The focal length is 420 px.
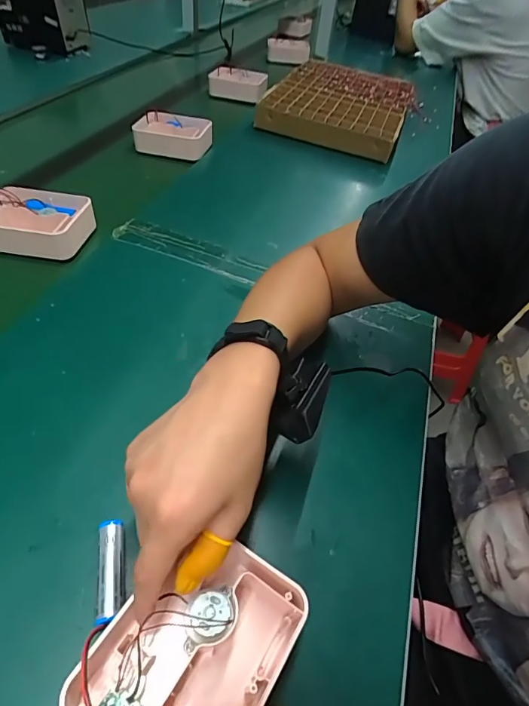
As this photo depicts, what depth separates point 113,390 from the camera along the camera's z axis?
0.411m

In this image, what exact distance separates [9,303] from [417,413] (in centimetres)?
45.8

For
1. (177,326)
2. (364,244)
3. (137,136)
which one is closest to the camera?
(364,244)

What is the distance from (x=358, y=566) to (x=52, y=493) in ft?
0.827

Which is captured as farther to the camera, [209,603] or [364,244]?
[364,244]

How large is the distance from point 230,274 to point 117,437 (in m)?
0.260

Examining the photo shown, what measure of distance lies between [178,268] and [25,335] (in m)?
0.191

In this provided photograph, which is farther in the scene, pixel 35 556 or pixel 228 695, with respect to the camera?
pixel 35 556

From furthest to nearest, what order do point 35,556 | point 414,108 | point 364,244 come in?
point 414,108
point 364,244
point 35,556

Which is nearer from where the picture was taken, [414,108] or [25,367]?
[25,367]

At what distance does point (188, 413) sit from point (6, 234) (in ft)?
1.335

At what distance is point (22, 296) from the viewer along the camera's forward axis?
1.561 feet

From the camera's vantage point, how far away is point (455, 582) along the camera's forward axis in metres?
0.393

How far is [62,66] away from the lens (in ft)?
3.529

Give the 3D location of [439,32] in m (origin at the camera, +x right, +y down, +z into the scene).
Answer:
(0.524, -0.956, 1.259)

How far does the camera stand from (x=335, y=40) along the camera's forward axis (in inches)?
62.03

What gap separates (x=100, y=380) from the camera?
1.365 ft

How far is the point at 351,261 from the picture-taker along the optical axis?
40.2 cm

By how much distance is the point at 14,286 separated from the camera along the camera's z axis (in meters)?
0.488

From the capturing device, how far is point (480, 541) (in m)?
0.338

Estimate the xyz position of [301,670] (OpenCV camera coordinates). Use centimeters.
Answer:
(2.5, 21.7, 28.8)

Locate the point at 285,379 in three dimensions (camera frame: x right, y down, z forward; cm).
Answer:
(1.5, 1.9, 31.0)

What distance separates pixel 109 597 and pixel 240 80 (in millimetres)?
1068
